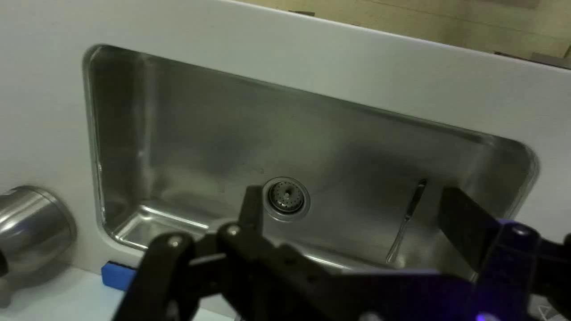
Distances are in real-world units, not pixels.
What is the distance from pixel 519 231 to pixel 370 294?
0.070 meters

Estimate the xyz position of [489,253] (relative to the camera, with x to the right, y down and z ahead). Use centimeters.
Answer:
(5.9, 2.7, 9.5)

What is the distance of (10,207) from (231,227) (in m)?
0.822

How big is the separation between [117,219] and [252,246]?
782 mm

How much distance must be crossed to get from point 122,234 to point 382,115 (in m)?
0.647

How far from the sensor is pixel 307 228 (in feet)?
2.474

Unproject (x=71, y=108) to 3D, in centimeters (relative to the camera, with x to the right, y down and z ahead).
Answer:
(-40.1, -9.9, 60.8)

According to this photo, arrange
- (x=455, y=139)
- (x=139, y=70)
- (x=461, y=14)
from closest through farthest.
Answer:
(x=455, y=139) < (x=139, y=70) < (x=461, y=14)

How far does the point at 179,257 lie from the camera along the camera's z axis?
0.099 metres

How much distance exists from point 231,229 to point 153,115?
0.676 metres

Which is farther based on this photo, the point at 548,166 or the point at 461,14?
the point at 461,14

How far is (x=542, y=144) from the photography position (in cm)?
44.4

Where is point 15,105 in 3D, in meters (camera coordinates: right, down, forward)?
(-0.526, -0.110, 0.634)

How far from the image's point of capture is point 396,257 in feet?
2.388

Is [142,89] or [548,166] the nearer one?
[548,166]

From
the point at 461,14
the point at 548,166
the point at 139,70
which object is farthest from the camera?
the point at 461,14

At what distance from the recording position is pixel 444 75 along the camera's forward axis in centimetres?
43.4

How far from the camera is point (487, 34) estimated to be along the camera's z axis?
3.793ft

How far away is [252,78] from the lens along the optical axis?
1.632ft

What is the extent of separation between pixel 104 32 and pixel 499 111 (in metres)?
0.599

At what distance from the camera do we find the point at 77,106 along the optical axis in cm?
60.4

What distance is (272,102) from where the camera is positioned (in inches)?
25.23
